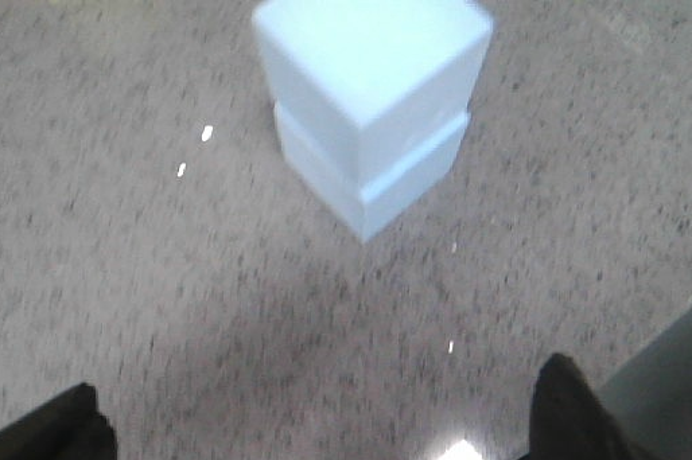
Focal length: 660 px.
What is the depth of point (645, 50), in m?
0.352
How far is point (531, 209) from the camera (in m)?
0.332
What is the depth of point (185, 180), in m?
0.337
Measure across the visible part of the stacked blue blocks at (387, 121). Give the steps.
Actual span ≈ 8.3 cm
Endpoints: (275, 121), (469, 121)
Span in pixels = 469 − 275 = 194 px
